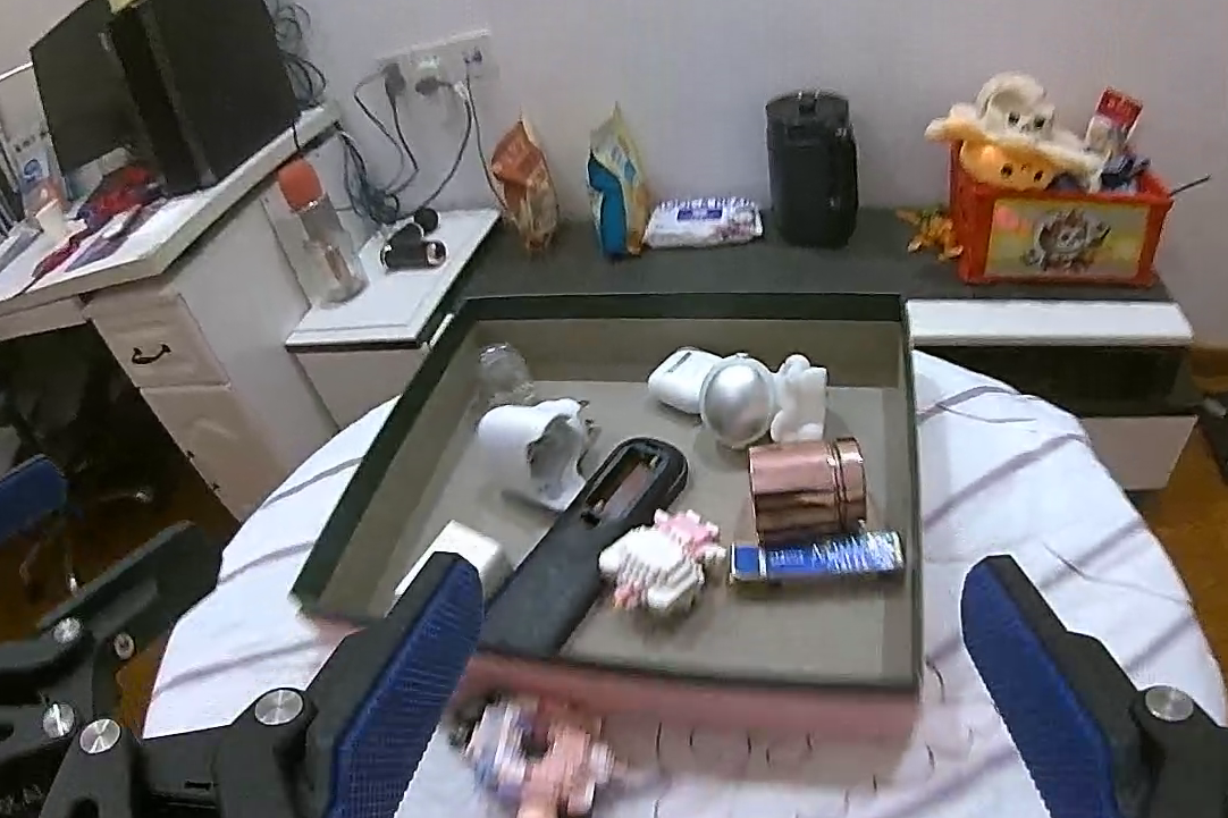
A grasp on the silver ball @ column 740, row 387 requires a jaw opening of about 4.0cm.
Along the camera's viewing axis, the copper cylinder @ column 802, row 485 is 31.0cm out.
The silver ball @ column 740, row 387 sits 36.4cm from the camera.
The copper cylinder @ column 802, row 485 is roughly 5.1cm across.
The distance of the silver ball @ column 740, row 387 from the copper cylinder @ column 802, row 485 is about 7.4cm.
